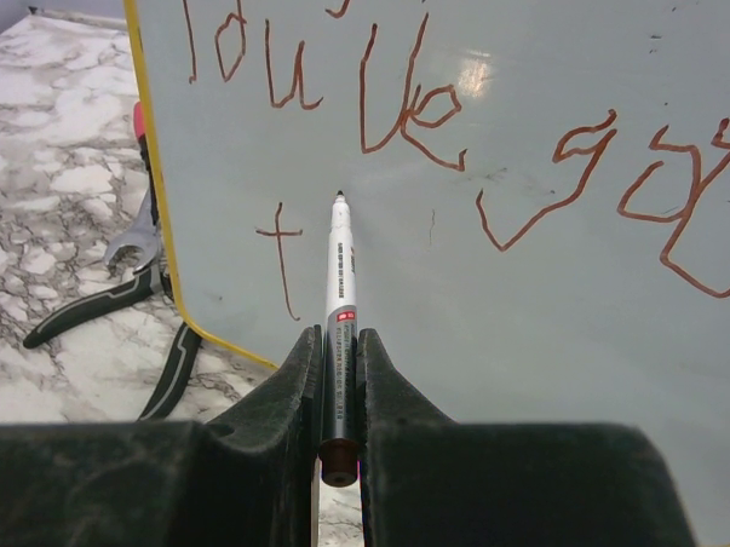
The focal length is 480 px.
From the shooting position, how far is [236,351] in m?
0.320

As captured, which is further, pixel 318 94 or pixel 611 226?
pixel 318 94

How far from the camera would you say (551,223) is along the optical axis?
0.184 metres

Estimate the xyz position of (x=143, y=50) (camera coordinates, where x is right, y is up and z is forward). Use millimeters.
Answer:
(-102, 103, 218)

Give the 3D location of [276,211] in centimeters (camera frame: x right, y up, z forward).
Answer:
(-4.4, 3.1, 23.8)

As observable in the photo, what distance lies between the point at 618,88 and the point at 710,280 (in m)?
0.078

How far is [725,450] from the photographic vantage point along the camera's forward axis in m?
0.206

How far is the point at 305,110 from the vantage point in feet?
0.661

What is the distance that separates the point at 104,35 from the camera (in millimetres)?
597

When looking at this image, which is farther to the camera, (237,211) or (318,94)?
(237,211)

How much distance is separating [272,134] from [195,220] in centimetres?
8.2

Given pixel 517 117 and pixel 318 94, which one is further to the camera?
pixel 318 94

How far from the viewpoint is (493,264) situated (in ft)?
0.671

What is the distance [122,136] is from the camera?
0.480m

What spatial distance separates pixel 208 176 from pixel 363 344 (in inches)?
6.15

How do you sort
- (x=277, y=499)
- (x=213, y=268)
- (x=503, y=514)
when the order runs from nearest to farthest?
(x=503, y=514)
(x=277, y=499)
(x=213, y=268)

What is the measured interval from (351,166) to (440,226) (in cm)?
4.6

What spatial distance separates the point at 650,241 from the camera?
0.172 m

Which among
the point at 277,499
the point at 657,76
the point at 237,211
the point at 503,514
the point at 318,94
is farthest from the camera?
the point at 237,211

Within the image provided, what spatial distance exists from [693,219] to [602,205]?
0.029 m

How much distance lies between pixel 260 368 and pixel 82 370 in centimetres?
12.5

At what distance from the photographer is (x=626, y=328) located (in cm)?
19.5

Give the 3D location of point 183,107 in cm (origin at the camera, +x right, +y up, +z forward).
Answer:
(-8.7, 8.0, 22.7)
